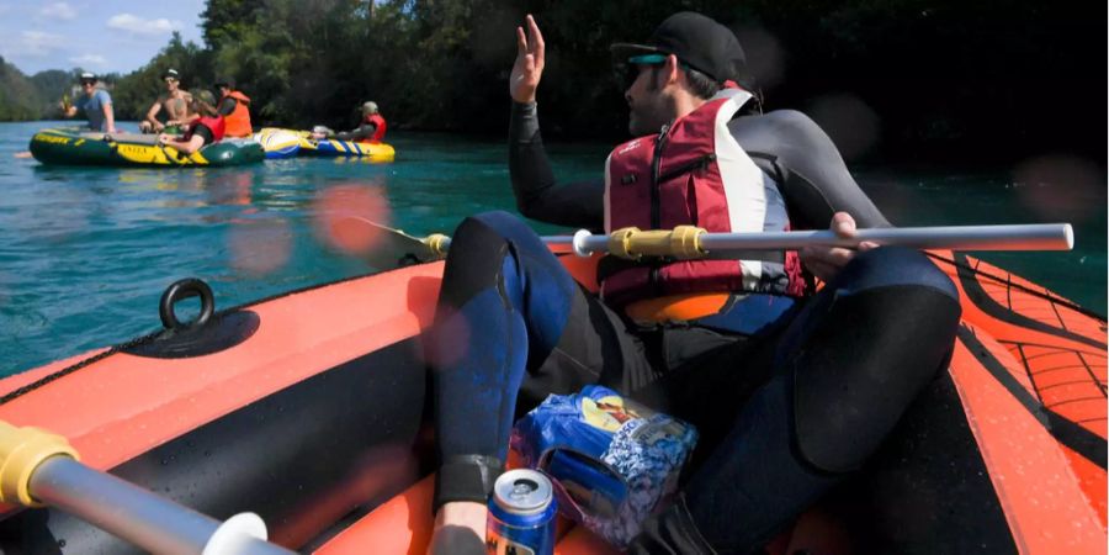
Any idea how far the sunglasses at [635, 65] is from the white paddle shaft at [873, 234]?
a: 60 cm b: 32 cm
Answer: a
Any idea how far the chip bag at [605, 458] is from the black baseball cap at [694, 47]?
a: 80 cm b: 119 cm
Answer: a
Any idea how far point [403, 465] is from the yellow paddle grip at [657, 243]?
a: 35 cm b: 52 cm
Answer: b
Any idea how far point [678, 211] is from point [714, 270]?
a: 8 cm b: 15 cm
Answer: b
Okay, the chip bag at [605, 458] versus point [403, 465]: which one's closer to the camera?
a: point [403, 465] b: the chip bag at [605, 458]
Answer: b
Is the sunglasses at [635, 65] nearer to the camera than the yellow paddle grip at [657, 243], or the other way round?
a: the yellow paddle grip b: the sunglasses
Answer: a
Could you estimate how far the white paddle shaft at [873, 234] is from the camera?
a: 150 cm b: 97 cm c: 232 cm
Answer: a
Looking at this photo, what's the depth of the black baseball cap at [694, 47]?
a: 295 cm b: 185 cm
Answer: b
